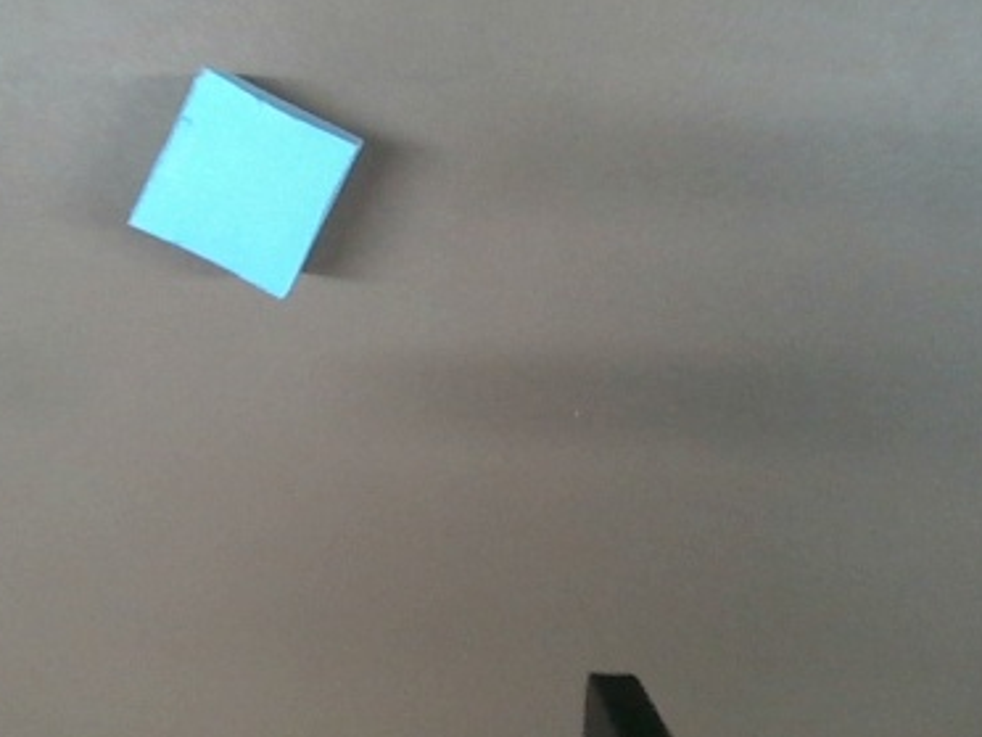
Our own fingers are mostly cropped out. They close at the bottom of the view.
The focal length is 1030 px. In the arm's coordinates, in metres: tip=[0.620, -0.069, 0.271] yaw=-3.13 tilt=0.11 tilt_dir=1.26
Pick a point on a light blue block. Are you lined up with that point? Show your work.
Light blue block: pixel (249, 173)
Spot straight below the gripper: (345, 373)
Gap right in the image ~ -0.029 m
Gap up in the image ~ 0.084 m
Image right, in the arm's axes = (cos(yaw), sin(yaw)) = (cos(-3.13), sin(-3.13)) = (-1.000, -0.012)
Image up, in the arm's axes = (-sin(yaw), cos(yaw)) = (0.012, -1.000)
Move = gap right * image right + gap up * image up = -0.029 * (-1.000, -0.012) + 0.084 * (0.012, -1.000) = (0.030, -0.084) m
Target = tip + move = (0.620, -0.069) + (0.030, -0.084) = (0.650, -0.153) m
Distance to move = sqrt(0.030**2 + (-0.084)**2) = 0.089 m
Lined up (within 0.02 m)? 0.089 >= 0.02, so no
